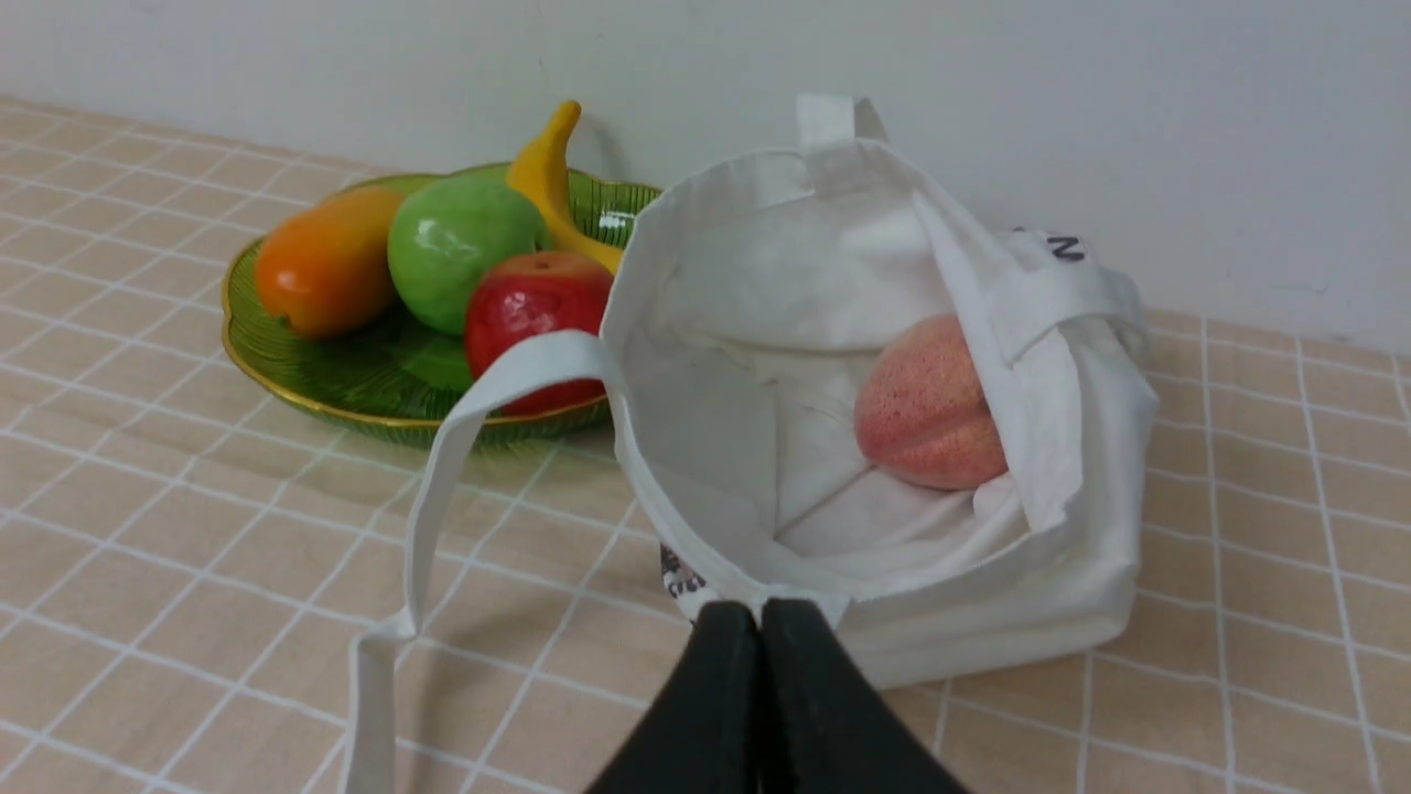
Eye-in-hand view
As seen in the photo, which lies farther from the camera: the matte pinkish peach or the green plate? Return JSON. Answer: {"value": "green plate"}
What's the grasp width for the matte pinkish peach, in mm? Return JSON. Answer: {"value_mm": 56}
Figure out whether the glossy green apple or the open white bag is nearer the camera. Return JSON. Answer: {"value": "open white bag"}
